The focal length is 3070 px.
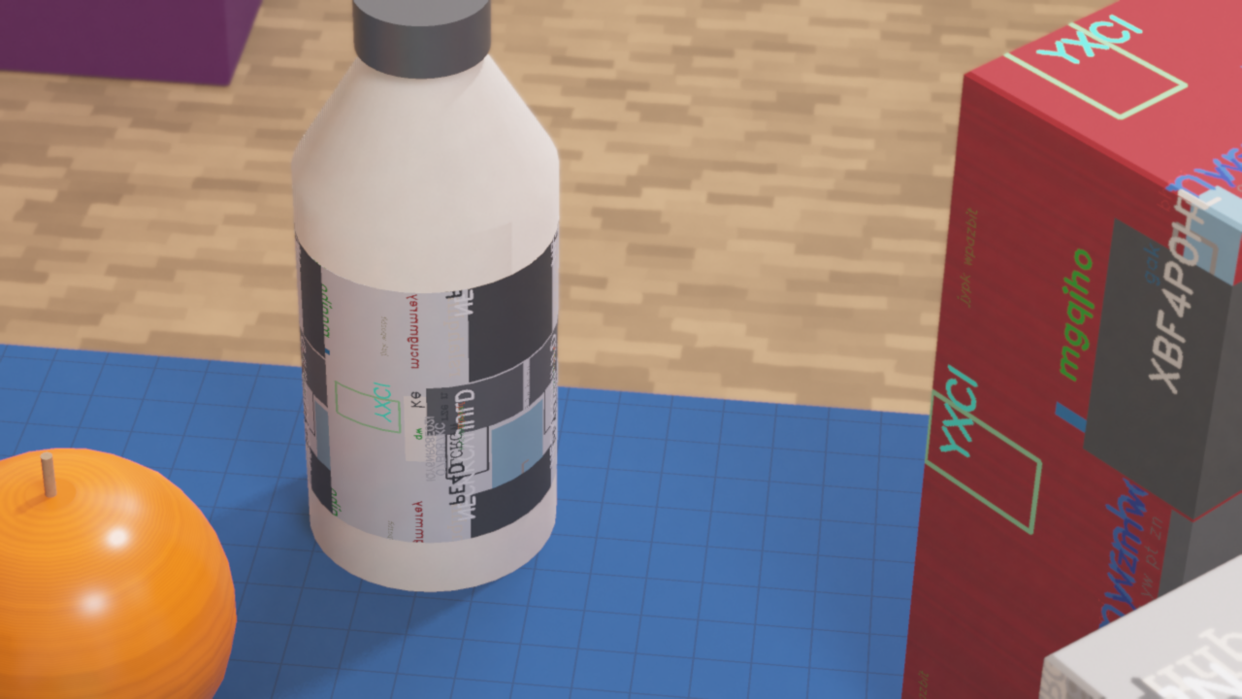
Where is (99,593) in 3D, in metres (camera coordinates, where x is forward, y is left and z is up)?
(0.630, 0.107, -0.050)

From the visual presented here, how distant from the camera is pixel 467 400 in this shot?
690 mm

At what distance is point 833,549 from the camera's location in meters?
0.737

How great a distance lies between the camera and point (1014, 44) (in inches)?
87.18

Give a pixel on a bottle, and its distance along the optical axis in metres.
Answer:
(428,305), 0.673 metres

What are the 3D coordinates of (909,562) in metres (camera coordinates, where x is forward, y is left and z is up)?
(0.734, -0.069, -0.051)

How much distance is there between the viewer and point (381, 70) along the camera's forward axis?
2.156 feet

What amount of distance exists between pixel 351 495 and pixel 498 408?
0.043m

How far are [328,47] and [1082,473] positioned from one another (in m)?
1.641

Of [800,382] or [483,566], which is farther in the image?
[800,382]

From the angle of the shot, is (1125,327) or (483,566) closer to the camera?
(1125,327)

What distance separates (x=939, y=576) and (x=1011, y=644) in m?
0.022

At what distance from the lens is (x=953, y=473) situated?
629 millimetres

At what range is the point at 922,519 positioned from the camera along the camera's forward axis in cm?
64.3

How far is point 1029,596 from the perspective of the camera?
2.050 ft

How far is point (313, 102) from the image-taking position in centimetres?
213.3

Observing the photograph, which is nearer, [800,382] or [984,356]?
[984,356]

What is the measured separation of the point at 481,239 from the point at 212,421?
13.5 centimetres
